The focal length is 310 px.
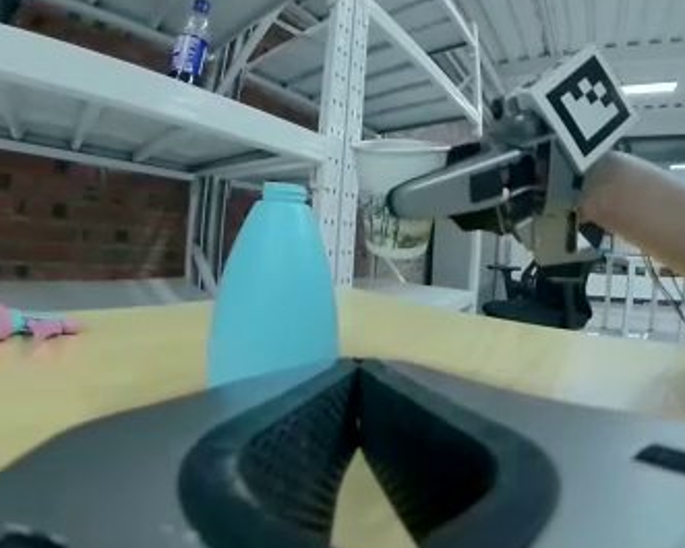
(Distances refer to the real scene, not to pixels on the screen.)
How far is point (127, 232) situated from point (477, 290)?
139.5 cm

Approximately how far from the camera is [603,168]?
185 millimetres

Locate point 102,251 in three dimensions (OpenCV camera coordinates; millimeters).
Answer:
(-707, -39, 812)

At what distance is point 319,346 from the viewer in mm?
178

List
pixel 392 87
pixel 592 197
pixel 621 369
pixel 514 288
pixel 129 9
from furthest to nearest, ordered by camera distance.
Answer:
pixel 514 288 > pixel 392 87 > pixel 129 9 > pixel 621 369 > pixel 592 197

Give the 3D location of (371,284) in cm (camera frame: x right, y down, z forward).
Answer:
(13.7, 5.2, 150.1)

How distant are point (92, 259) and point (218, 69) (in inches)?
28.39

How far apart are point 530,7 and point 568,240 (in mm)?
3004

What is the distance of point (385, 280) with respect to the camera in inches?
64.49

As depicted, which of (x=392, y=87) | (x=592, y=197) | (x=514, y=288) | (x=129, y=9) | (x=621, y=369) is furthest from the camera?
(x=514, y=288)

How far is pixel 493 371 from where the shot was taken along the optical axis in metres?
0.262

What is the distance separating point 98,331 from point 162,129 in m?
0.379

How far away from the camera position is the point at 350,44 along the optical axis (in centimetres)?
55.1

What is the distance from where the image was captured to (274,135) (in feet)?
1.506

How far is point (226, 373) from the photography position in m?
0.162

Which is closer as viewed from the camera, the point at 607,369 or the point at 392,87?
the point at 607,369

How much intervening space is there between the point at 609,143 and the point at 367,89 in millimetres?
1148

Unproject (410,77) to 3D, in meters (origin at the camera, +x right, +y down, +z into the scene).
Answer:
(0.241, -0.695, 0.950)

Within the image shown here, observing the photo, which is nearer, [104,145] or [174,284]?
[104,145]

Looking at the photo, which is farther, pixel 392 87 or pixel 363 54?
pixel 392 87

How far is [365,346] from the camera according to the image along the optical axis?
31.9cm

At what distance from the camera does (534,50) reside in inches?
92.71

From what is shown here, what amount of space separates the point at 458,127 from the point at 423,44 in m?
1.765
